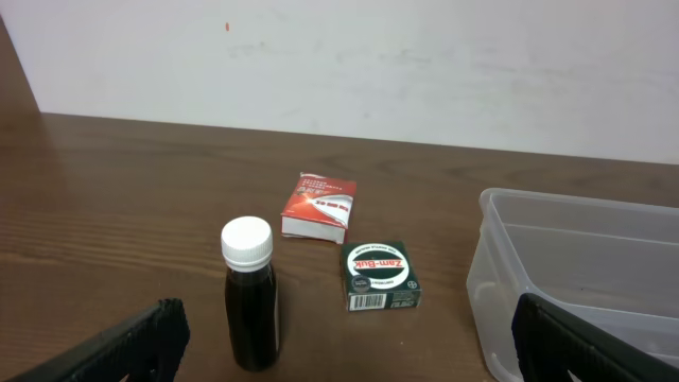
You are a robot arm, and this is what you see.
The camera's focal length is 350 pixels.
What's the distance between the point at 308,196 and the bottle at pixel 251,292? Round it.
18 centimetres

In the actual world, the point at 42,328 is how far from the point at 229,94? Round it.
43 centimetres

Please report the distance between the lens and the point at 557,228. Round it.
29 centimetres

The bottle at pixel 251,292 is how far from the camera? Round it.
21 centimetres

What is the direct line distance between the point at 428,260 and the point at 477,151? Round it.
32 centimetres

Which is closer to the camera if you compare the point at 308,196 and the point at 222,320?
The point at 222,320

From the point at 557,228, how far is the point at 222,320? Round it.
29 centimetres

